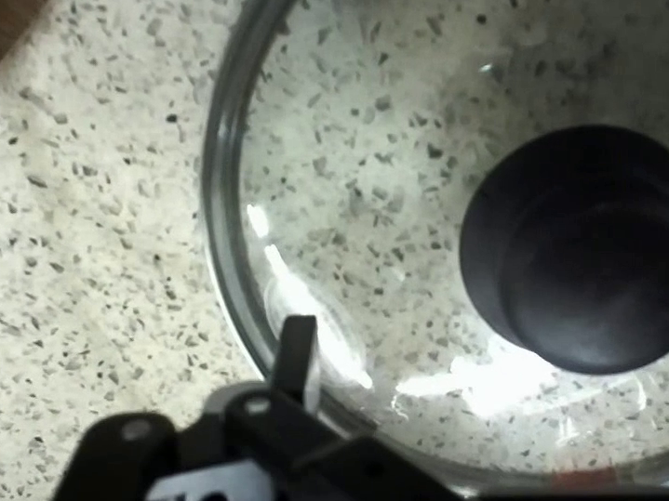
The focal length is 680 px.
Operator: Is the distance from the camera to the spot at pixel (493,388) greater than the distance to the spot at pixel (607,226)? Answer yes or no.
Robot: Yes
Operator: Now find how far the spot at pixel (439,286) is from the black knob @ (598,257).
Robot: 7.2 cm
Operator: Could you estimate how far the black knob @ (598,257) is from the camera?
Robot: 12.8 cm
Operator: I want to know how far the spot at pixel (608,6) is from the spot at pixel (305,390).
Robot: 12.1 cm
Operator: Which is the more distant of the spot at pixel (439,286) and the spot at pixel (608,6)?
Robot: The spot at pixel (439,286)
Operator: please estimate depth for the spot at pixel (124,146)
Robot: 19.6 cm
